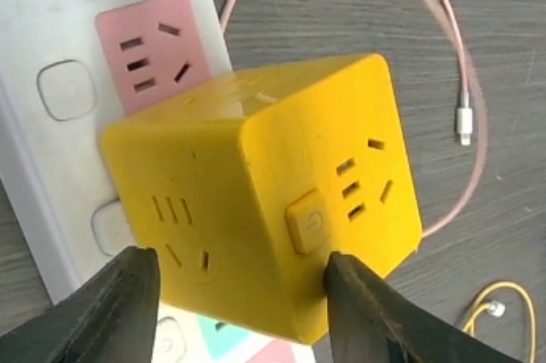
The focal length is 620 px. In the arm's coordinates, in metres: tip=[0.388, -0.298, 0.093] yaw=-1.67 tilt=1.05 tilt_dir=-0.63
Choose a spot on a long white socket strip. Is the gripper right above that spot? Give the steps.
Long white socket strip: at (16, 29)
Where the gripper would land: (239, 266)
Offset right in the image ≈ -0.036 m
Offset up in the image ≈ 0.059 m
Image right, in the arm's axes = (cos(yaw), sin(yaw)) = (cos(-1.67), sin(-1.67)) = (-0.099, -0.995)
Image up, in the arm's axes = (-sin(yaw), cos(yaw)) = (0.995, -0.099)
Move = offset right * image right + offset up * image up = -0.036 * (-0.099, -0.995) + 0.059 * (0.995, -0.099) = (0.062, 0.030) m
Target = tip + move = (0.388, -0.298) + (0.062, 0.030) = (0.450, -0.268) m
Length of the move = sqrt(0.062^2 + 0.030^2) = 0.069 m
Lined up (within 0.02 m)? 0.069 >= 0.02, so no
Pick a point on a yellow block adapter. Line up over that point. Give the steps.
Yellow block adapter: at (268, 170)
Where the gripper would land: (239, 266)
Offset right in the image ≈ -0.002 m
Offset up in the image ≈ 0.023 m
Image right, in the arm's axes = (cos(yaw), sin(yaw)) = (cos(-1.67), sin(-1.67)) = (-0.099, -0.995)
Image up, in the arm's axes = (-sin(yaw), cos(yaw)) = (0.995, -0.099)
Move = offset right * image right + offset up * image up = -0.002 * (-0.099, -0.995) + 0.023 * (0.995, -0.099) = (0.023, 0.000) m
Target = tip + move = (0.388, -0.298) + (0.023, 0.000) = (0.411, -0.298) m
Length of the move = sqrt(0.023^2 + 0.000^2) = 0.023 m
Already lined up (within 0.02 m)? 0.023 >= 0.02, so no
